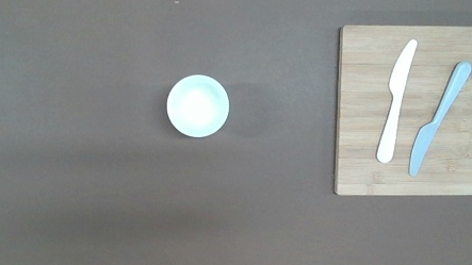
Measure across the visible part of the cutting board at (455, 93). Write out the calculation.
Actual span ≈ 23.5 cm
Endpoints: (454, 194), (456, 27)
Apparent span = √((456 - 454)² + (194 - 27)²) = 167 px
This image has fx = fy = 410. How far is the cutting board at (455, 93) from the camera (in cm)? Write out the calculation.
Distance = focal length · actual span / apparent span = 410 · 23.5 / 167 = 57.7 cm
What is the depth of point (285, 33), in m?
0.57
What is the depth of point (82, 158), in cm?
59.4
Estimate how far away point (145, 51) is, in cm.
57.4
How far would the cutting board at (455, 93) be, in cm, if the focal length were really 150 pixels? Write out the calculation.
Distance = focal length · actual span / apparent span = 150 · 23.5 / 167 = 21.1 cm
